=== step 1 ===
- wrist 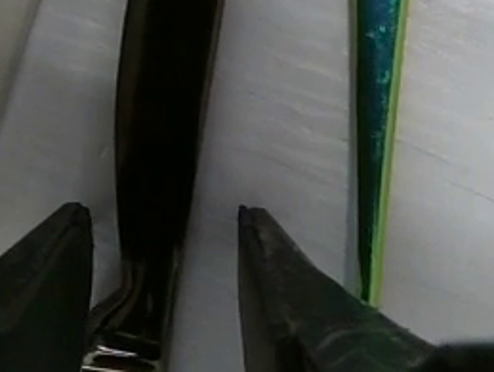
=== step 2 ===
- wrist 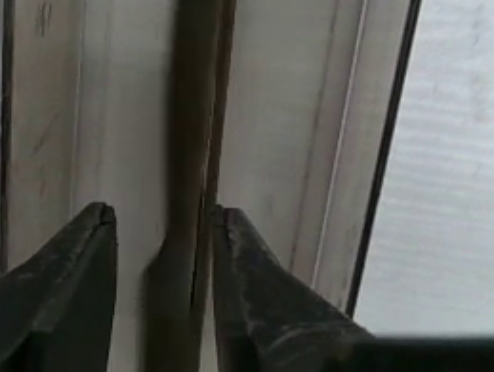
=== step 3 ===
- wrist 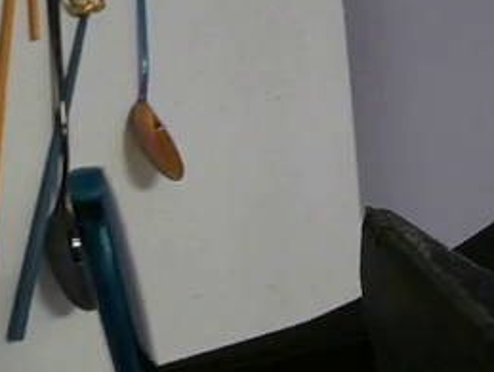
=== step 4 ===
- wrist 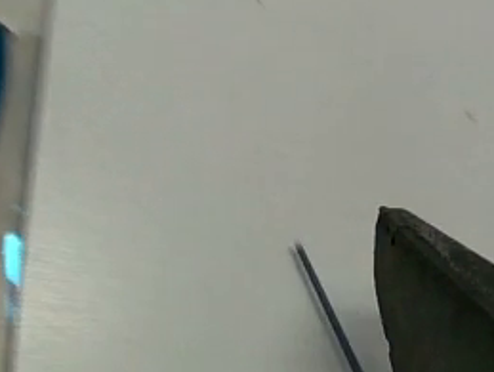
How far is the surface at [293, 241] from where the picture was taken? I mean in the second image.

about 22.1 centimeters

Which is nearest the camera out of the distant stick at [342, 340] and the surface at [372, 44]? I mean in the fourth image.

the distant stick at [342, 340]

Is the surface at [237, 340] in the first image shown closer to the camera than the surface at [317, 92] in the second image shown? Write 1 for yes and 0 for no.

1

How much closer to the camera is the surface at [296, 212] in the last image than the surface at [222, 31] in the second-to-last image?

7.8 centimeters

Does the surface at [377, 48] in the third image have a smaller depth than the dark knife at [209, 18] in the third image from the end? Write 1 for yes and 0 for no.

0

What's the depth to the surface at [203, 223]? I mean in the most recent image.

about 44.9 centimeters

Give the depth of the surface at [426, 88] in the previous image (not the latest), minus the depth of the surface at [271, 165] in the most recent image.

35.9 centimeters

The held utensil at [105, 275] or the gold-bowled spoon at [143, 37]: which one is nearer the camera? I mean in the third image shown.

the held utensil

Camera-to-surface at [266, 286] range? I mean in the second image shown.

about 10.0 centimeters

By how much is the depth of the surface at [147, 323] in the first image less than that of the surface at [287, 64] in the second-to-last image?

51.7 centimeters

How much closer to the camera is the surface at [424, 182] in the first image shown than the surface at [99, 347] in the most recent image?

24.7 centimeters

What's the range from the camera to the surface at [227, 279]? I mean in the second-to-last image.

about 55.9 centimeters

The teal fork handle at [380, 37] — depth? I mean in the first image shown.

about 13.2 centimeters

